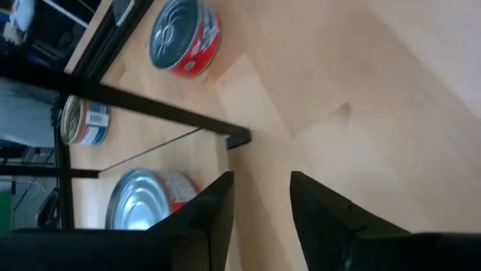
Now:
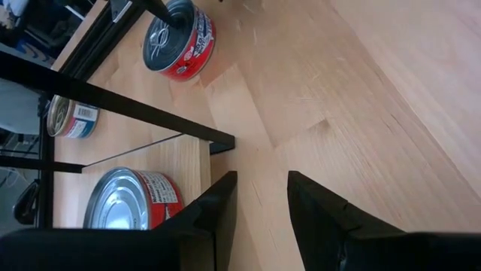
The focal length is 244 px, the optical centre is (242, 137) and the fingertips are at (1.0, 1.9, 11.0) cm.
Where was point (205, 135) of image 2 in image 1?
[221, 129]
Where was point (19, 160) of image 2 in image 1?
[37, 169]
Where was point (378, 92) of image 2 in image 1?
[406, 69]
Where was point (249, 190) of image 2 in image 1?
[270, 183]
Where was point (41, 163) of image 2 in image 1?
[58, 171]
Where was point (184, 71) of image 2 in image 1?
[192, 66]
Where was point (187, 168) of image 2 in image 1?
[204, 164]
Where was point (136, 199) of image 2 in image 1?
[155, 199]
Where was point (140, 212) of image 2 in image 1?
[160, 213]
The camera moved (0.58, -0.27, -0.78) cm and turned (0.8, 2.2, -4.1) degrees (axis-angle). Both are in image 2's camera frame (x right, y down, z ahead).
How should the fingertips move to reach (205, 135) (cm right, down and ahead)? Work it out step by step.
In image 1: (221, 129)
Lens distortion: small
Without the rotation = (221, 129) rotated by (-0.8, -2.2, 4.1) degrees = (212, 131)
Parallax in x = 212 - 205 = 7 px, too small to triangulate
Depth ≈ 18.5 cm
Right of the camera = (x - centre x) · depth / focal length = (205 - 242) · 18.5 / 244 = -2.8 cm
Down from the camera = (y - centre y) · depth / focal length = (135 - 137) · 18.5 / 244 = -0.2 cm
From the fingertips = (right, down, depth) - fingertips = (-2.8, -0.2, 18.5) - (1.0, 1.9, 11.0) = (-3.8, -2.1, 7.5) cm
Between the fingers? no
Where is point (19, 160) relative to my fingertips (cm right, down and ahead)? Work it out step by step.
In image 1: (37, 169)
Lens distortion: small
Without the rotation = (37, 169) rotated by (-0.8, -2.2, 4.1) degrees = (18, 158)
Parallax in y = 158 - 160 = -2 px, too small to triangulate
Depth ≈ 24.1 cm
Right of the camera ≈ -22.4 cm
Down from the camera ≈ 2.3 cm
From the fingertips = (right, down, depth) - fingertips = (-22.4, 2.3, 24.1) - (1.0, 1.9, 11.0) = (-23.4, 0.4, 13.1) cm
Between the fingers? no
